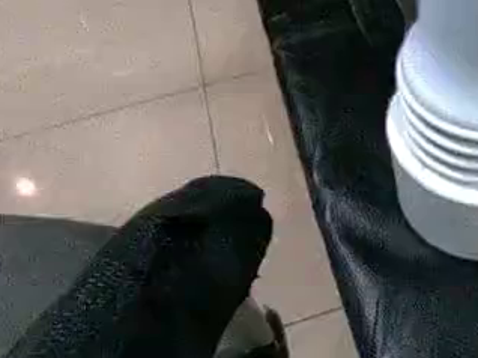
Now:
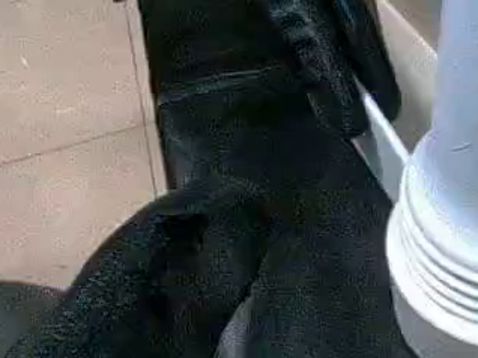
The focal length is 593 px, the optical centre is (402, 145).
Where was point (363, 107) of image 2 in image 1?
moved
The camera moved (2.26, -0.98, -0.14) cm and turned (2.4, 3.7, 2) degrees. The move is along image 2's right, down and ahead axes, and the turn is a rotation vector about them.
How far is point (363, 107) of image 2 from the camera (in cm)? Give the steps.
Same point in image 1: it moved, so can't triangulate
Depth by eye ≈ 20.3 cm
